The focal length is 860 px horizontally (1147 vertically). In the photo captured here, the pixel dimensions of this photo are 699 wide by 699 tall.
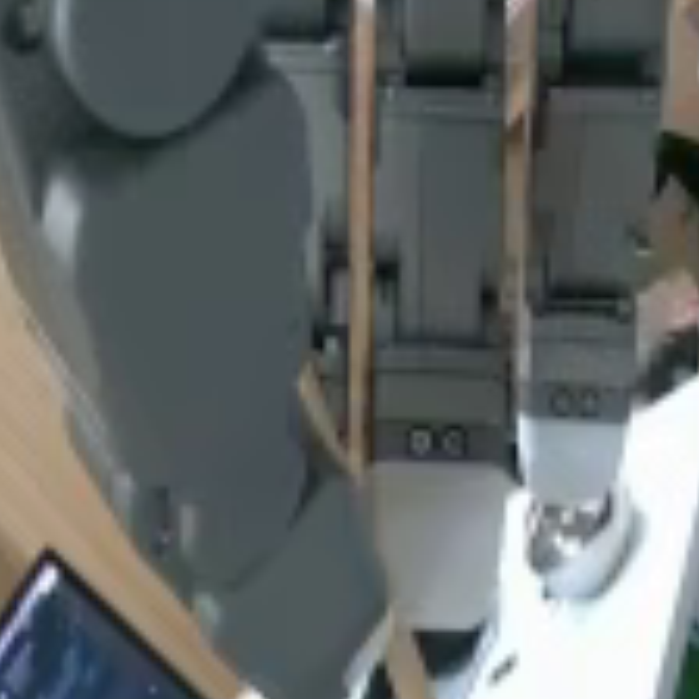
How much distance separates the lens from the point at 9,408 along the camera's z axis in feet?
8.20

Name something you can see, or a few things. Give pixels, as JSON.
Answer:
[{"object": "chopsticks", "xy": [521, 165]}]

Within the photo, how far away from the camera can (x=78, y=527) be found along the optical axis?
2.48 metres

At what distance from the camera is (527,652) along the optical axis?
71.4 cm

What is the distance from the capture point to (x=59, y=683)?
0.83 metres

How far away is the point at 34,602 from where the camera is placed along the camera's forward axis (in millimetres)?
841
